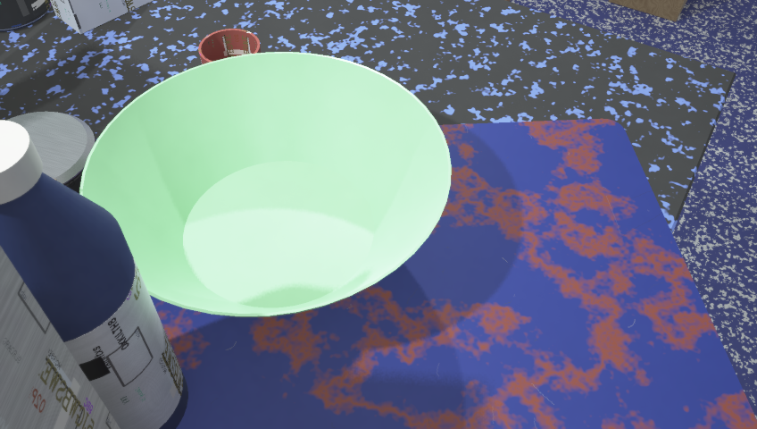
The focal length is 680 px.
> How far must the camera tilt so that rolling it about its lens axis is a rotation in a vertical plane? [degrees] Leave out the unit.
49
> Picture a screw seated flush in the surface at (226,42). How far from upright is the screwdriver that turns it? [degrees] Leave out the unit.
89
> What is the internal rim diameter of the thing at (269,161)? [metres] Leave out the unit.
0.22
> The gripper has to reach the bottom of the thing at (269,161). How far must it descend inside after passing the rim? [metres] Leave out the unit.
0.06
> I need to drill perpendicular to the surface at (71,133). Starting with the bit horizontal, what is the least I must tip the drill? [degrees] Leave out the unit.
90
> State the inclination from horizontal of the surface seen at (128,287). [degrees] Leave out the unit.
89
